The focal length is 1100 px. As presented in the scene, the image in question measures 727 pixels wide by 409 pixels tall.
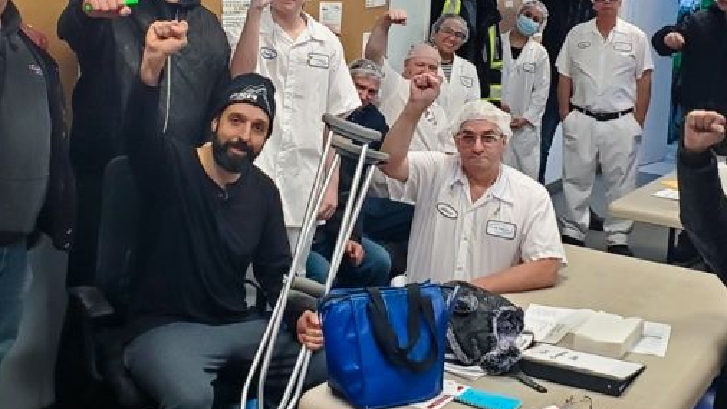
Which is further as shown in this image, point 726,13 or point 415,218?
point 726,13

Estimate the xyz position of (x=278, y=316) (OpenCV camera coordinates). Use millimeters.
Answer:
(-216, 282, 2769)

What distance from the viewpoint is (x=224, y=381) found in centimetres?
306

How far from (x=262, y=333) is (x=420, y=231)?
707mm

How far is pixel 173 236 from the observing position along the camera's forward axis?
3.08 m

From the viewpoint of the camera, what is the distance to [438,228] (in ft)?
11.5

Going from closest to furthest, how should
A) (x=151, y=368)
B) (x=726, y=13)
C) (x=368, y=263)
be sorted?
(x=151, y=368) → (x=368, y=263) → (x=726, y=13)

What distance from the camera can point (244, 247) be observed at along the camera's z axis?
319 cm

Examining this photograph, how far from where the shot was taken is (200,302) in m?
3.11

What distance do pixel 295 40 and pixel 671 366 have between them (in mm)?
1936

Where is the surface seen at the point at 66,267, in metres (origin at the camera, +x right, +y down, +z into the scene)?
(-1.00, 0.21, 3.68)

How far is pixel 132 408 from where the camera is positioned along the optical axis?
2.96 m

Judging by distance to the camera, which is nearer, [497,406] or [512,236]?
[497,406]

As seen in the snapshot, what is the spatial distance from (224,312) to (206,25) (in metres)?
1.03

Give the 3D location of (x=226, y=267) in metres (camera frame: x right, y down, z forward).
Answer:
(-0.39, 0.18, 3.14)

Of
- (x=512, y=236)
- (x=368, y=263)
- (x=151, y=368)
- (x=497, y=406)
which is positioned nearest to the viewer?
(x=497, y=406)

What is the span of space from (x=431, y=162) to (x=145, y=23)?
103 centimetres

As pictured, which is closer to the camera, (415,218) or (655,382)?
(655,382)

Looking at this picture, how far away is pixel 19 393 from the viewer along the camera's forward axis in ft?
11.9

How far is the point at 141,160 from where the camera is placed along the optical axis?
10.3 feet

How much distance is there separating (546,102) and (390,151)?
10.4 feet

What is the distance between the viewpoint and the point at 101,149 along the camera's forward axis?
3.55m

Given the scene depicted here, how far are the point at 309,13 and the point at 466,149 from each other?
5.60 ft
